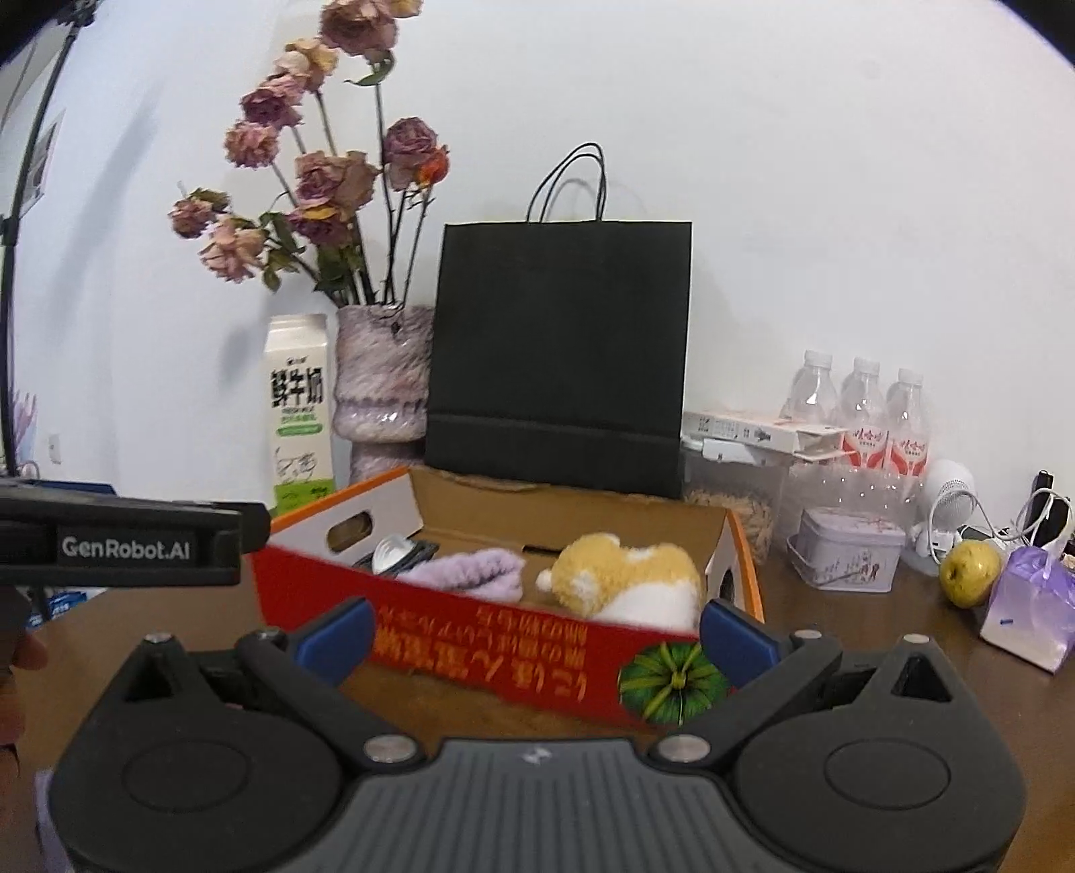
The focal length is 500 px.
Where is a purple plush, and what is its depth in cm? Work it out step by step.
Location: (490, 574)
Opposite edges: (414, 568), (520, 576)
Apparent span = √((520 − 414)² + (576 − 568)²) = 106 px
True span ≈ 7.5 cm
Depth = focal length × true span / apparent span = 500 × 7.5 / 106 = 35.4 cm
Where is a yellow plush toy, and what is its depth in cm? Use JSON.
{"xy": [603, 580], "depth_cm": 32.1}
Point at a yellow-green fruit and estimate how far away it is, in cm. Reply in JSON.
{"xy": [965, 559], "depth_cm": 35.0}
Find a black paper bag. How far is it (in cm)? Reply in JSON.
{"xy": [557, 326], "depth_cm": 45.3}
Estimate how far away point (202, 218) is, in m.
0.447
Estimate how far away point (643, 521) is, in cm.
45.2
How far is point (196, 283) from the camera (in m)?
0.677
